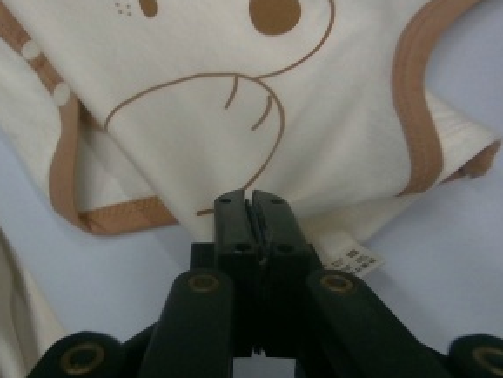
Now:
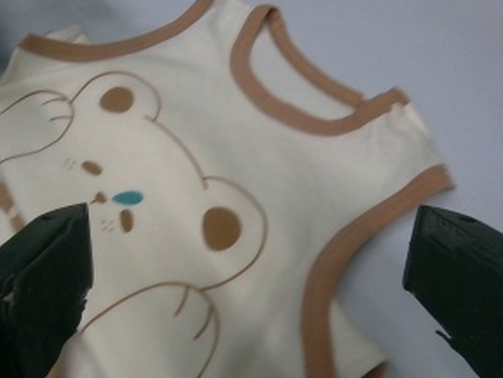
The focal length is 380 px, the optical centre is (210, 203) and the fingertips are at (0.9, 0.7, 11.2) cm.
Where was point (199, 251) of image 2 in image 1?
[249, 37]
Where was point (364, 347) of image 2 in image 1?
[470, 126]
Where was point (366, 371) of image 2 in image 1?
[477, 151]
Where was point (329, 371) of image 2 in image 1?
[437, 146]
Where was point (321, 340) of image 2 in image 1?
[420, 115]
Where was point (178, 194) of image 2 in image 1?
out of view
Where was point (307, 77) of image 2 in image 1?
out of view
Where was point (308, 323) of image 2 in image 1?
[403, 97]
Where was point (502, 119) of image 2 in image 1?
out of view
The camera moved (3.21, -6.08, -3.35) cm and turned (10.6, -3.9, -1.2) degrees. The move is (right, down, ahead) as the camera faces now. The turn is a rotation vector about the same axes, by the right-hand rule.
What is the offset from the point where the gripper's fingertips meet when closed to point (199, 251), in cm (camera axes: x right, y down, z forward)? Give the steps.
Match in image 1: (249, 37)
Lens distortion: small
Without the rotation = (249, 37) rotated by (-10.6, 3.9, 1.2) degrees = (275, 115)
Shift in y = 115 - 251 = -136 px
Pixels from centre = 115 - 203 = -88 px
Depth = (focal length * move down - pixels from centre * move ahead) / shift = (380 * (-6.08) - (-88) * (-3.35)) / (-136) = (-2310.4 - 294.8) / (-136) = -2605.2 / (-136) = 19.2 cm
Right of the camera = (x - centre x) * depth / focal length = (199 - 210) * 19.2 / 380 = -0.6 cm
Down from the camera = (y - centre y) * depth / focal length = (251 - 203) * 19.2 / 380 = 2.4 cm
Offset = (right, down, depth) - fingertips = (-0.6, 2.4, 19.2) - (0.9, 0.7, 11.2) = (-1.5, 1.7, 8.0) cm
If I closed now, would that point be between the fingertips? no
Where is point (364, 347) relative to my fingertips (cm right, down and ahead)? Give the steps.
Match in image 1: (470, 126)
Lens distortion: small
Without the rotation = (470, 126) rotated by (-10.6, 3.9, 1.2) degrees = (505, 201)
Shift in y = 201 - 347 = -146 px
Pixels from centre = 201 - 203 = -2 px
Depth = (focal length * move down - pixels from centre * move ahead) / shift = (380 * (-6.08) - (-2) * (-3.35)) / (-146) = (-2310.4 - 6.7) / (-146) = -2317.1 / (-146) = 15.9 cm
Right of the camera = (x - centre x) * depth / focal length = (364 - 210) * 15.9 / 380 = 6.4 cm
Down from the camera = (y - centre y) * depth / focal length = (347 - 203) * 15.9 / 380 = 6.0 cm
Offset = (right, down, depth) - fingertips = (6.4, 6.0, 15.9) - (0.9, 0.7, 11.2) = (5.5, 5.3, 4.7) cm
If I closed now, would that point be between the fingertips? no
